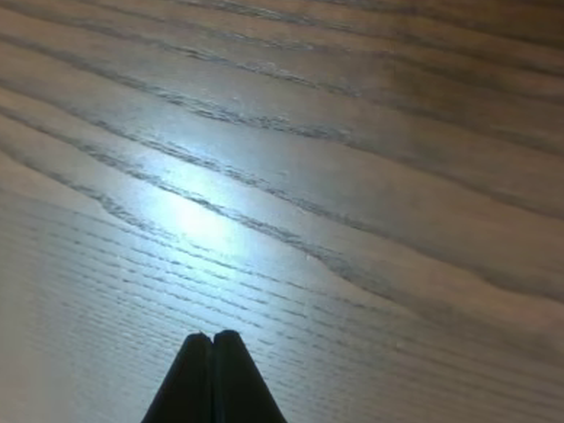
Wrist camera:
### What depth would a depth sensor at the camera report for point (255, 86)? Use a full sentence.
Along the camera's viewing axis, point (255, 86) is 14.0 centimetres out.

### Where along the depth axis is point (29, 233), counting from the camera? Use a full sentence.
Point (29, 233) lies at roughly 18.7 centimetres from the camera.

### Measured from the camera, is point (183, 383) farther than point (122, 112)? True or false?
false

### Distance from point (182, 259) to point (29, 233)? Use a full sentence.
A straight line from point (29, 233) to point (182, 259) would be 7.1 centimetres long.

### Depth estimate for point (87, 67), please. Use a full sentence.
From where the picture was taken, point (87, 67) is about 14.8 centimetres away.

### I wonder if point (29, 381) is further away from the camera than point (182, 259). True or false?
true

